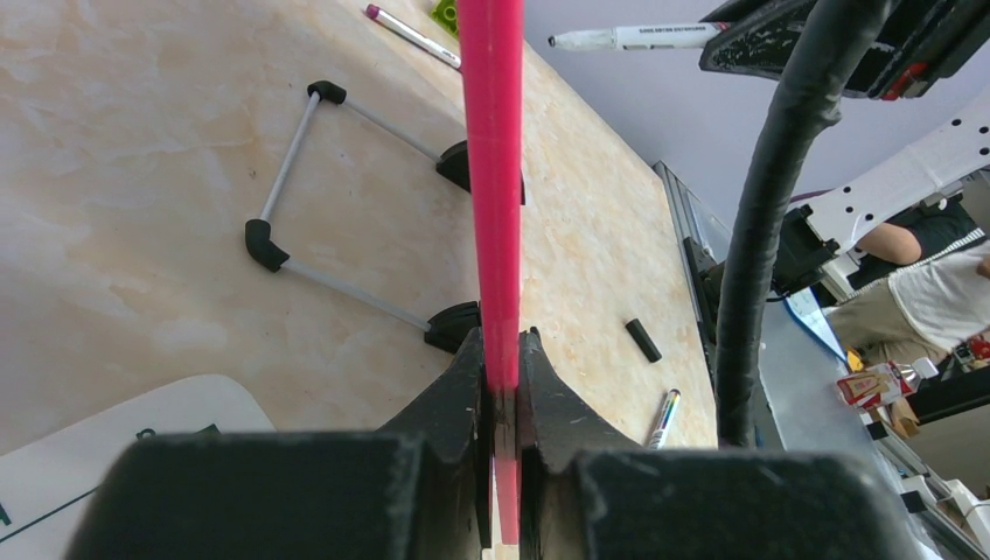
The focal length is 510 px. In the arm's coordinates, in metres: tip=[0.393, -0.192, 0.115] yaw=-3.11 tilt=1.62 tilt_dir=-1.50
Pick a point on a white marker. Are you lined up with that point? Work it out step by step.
White marker: pixel (678, 35)
Going straight down, the gripper lands at: (350, 462)
Offset right in the image ≈ 0.045 m
Offset up in the image ≈ 0.155 m
Image right, in the arm's axes = (cos(yaw), sin(yaw)) = (cos(-3.11), sin(-3.11)) = (-1.000, -0.032)
Image up, in the arm's axes = (-sin(yaw), cos(yaw)) = (0.032, -1.000)
Move = offset right · image right + offset up · image up = 0.045 · (-1.000, -0.032) + 0.155 · (0.032, -1.000) = (-0.040, -0.156) m
New position = tip + move = (0.393, -0.192) + (-0.040, -0.156) = (0.353, -0.348) m
Distance to move = √((-0.040)² + (-0.156)²) = 0.161 m
Lined up (within 0.02 m)? 0.161 ≥ 0.02, so no
